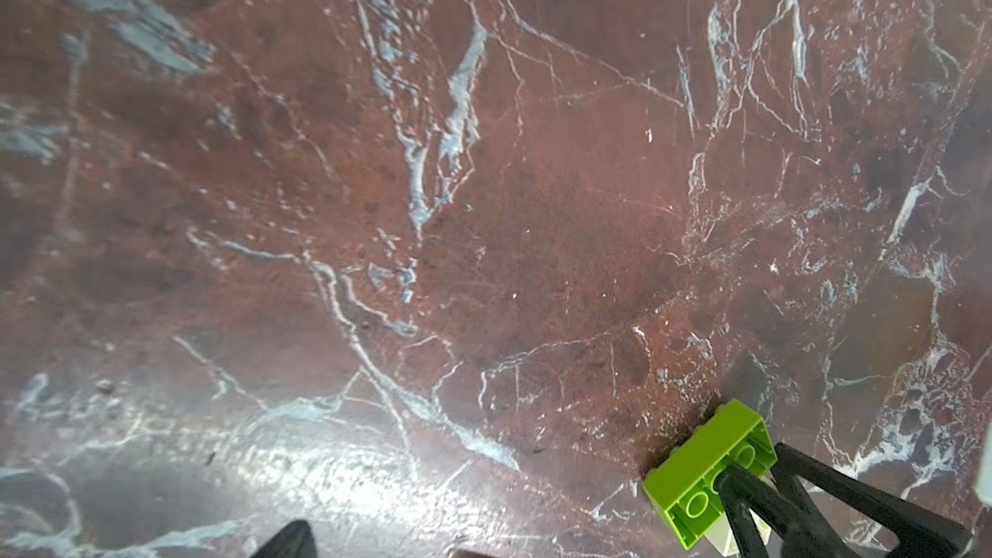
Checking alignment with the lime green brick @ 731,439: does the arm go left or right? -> right
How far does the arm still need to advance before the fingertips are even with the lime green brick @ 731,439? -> approx. 10.7 centimeters
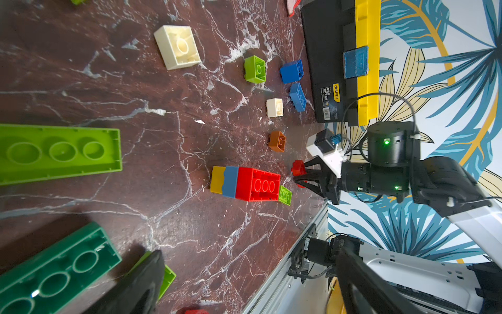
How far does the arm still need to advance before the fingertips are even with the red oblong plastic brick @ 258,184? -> approx. 9.7 centimeters
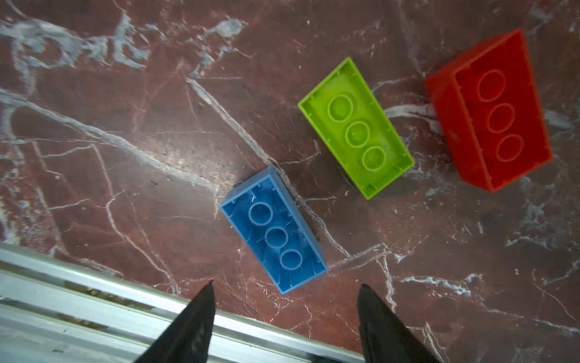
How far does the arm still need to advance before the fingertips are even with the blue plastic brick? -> approx. 3.2 centimeters
